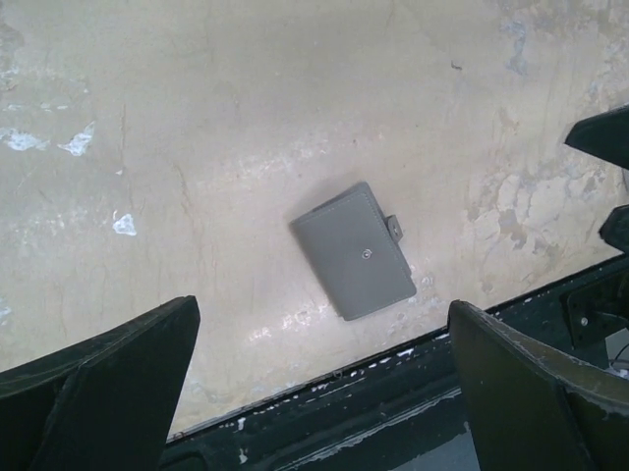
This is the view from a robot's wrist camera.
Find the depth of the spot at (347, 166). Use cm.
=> 39.2
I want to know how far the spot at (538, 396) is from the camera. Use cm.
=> 7.9
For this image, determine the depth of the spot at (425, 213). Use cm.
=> 41.7
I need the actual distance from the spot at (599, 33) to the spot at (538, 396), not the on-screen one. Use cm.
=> 55.3
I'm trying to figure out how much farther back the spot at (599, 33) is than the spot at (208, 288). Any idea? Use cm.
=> 10.4
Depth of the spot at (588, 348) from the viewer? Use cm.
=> 47.6
